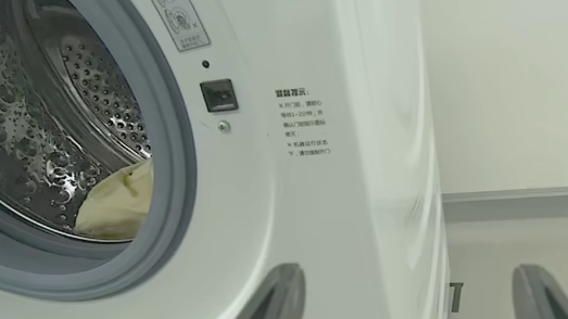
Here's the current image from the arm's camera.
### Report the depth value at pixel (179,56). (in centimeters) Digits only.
40.1

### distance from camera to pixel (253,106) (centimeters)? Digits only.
39.4

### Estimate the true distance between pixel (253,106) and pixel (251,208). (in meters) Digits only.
0.077

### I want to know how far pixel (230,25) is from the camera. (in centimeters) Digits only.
37.6

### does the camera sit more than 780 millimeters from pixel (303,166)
no

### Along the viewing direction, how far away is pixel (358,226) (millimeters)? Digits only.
382

